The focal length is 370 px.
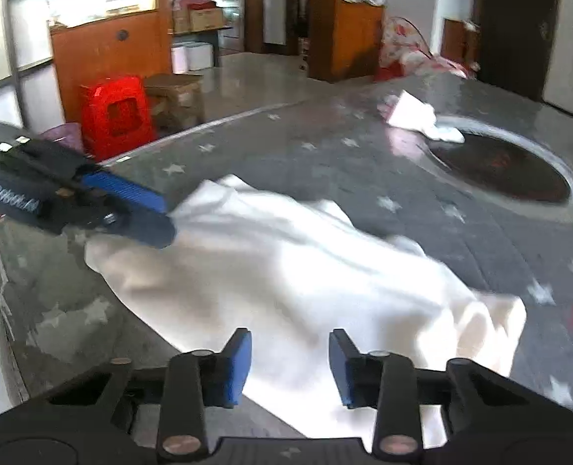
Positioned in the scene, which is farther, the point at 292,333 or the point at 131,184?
the point at 131,184

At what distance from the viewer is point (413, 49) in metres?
3.187

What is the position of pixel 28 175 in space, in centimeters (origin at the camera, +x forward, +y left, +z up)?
(13.2, 11.3, 2.6)

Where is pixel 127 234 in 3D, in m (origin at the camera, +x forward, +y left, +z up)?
(0.180, 0.083, 0.000)

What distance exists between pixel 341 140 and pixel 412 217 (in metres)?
0.186

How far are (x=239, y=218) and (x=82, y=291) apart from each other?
0.443 ft

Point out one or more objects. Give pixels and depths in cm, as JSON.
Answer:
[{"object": "red stool", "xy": [116, 112], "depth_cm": 165.7}]

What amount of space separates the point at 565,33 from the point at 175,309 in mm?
4611

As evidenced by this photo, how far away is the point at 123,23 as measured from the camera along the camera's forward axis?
171.4 centimetres

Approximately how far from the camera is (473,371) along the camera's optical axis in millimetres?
76

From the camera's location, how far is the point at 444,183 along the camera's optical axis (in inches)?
15.31

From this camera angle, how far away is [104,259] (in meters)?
0.230

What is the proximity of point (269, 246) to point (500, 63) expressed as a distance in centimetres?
458.9

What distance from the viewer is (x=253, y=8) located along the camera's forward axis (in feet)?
13.634

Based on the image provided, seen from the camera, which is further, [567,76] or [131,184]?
[567,76]

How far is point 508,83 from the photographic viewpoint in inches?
138.97

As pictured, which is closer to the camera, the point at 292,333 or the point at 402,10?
the point at 292,333

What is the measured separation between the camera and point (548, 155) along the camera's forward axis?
499mm
